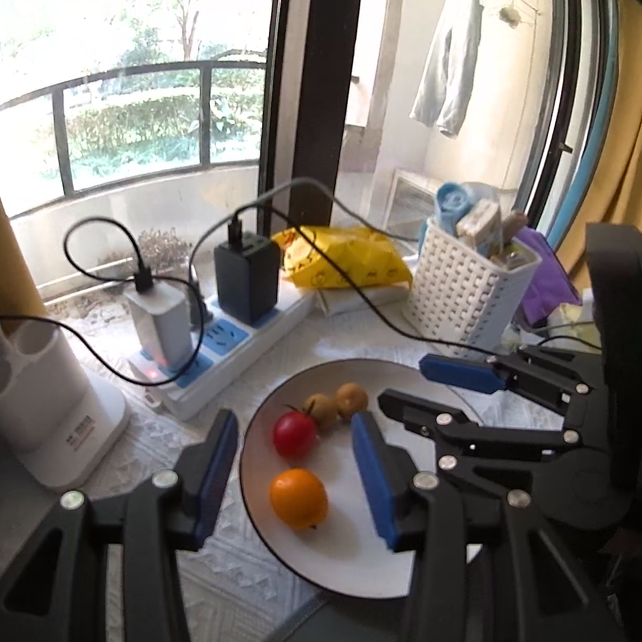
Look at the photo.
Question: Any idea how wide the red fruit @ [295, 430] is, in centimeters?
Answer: 2.8 cm

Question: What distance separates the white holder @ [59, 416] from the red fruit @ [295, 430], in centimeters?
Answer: Roughly 17.7 cm.

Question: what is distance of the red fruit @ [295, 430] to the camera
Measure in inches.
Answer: Roughly 7.8 in from the viewpoint.

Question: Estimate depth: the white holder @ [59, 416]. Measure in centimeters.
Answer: It's 19.0 cm away.

